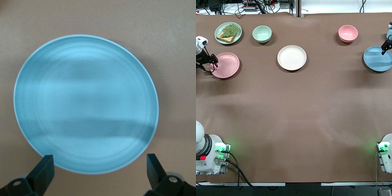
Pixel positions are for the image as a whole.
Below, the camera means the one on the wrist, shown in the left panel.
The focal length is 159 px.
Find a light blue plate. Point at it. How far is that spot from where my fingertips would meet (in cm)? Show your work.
Where the fingertips would meet: at (100, 156), depth: about 16.4 cm
Light blue plate: at (86, 103), depth: about 23.5 cm
Ahead = object depth - fingertip depth = 23.5 - 16.4 = 7.1 cm
Right of the fingertips: about -2.7 cm
Down from the fingertips: about -5.2 cm
Straight-line distance = sqrt(ahead^2 + right^2 + down^2) = sqrt(7.1^2 + (-2.7)^2 + (-5.2)^2) = 9.2 cm
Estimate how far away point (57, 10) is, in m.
0.205
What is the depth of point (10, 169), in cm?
28.3
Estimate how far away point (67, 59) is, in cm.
21.8
